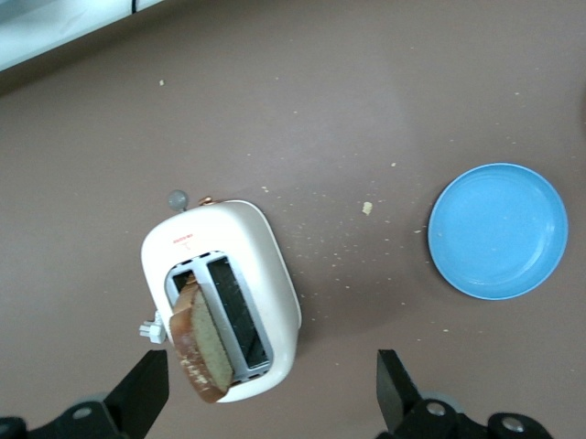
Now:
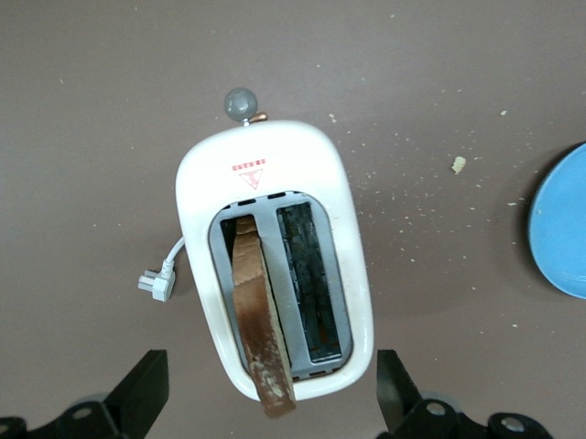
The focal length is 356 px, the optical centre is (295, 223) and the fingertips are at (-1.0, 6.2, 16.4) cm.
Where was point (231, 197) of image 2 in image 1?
[175, 260]
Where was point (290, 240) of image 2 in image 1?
[219, 283]
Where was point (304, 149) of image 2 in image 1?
[216, 223]
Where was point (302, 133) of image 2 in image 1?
[215, 213]
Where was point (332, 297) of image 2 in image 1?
[254, 320]
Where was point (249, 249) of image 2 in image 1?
[187, 292]
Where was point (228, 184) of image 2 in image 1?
[172, 252]
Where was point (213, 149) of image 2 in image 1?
[161, 231]
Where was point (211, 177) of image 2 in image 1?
[161, 249]
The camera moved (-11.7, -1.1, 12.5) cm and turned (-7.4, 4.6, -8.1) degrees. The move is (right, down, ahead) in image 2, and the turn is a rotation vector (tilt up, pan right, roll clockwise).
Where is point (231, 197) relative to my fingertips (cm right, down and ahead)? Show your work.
Same point in image 1: (175, 260)
Lens distortion: small
Corrected for the turn = (175, 260) rotated by (7.4, -4.6, 8.1) degrees = (142, 195)
Shift in x = 142 - 231 = -89 px
Pixels from centre = 142 - 295 = -153 px
Depth = (focal length · move right - pixels from centre · move ahead) / shift = (356 · (-11.7) - (-153) · 12.5) / (-89) = (-4165.2 - (-1912.5)) / (-89) = -2252.7 / (-89) = 25.3 cm
Right of the camera = (x - centre x) · depth / focal length = (231 - 295) · 25.3 / 356 = -4.5 cm
Down from the camera = (y - centre y) · depth / focal length = (197 - 223) · 25.3 / 356 = -1.8 cm
From the fingertips = (right, down, depth) - fingertips = (-4.5, -1.8, 25.3) - (-1.0, 6.2, 16.4) = (-3.5, -8.0, 8.9) cm
Would the fingertips close on that exact spot? no
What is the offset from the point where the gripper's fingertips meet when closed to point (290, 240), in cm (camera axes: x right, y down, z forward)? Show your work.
Same point in image 1: (219, 283)
Lens distortion: small
Corrected for the turn = (219, 283) rotated by (7.4, -4.6, 8.1) degrees = (185, 224)
Shift in x = 185 - 290 = -105 px
Pixels from centre = 185 - 295 = -110 px
Depth = (focal length · move right - pixels from centre · move ahead) / shift = (356 · (-11.7) - (-110) · 12.5) / (-105) = (-4165.2 - (-1375)) / (-105) = -2790.2 / (-105) = 26.6 cm
Right of the camera = (x - centre x) · depth / focal length = (290 - 295) · 26.6 / 356 = -0.4 cm
Down from the camera = (y - centre y) · depth / focal length = (240 - 223) · 26.6 / 356 = 1.3 cm
From the fingertips = (right, down, depth) - fingertips = (-0.4, 1.3, 26.6) - (-1.0, 6.2, 16.4) = (0.6, -4.9, 10.2) cm
Would the fingertips close on that exact spot? no
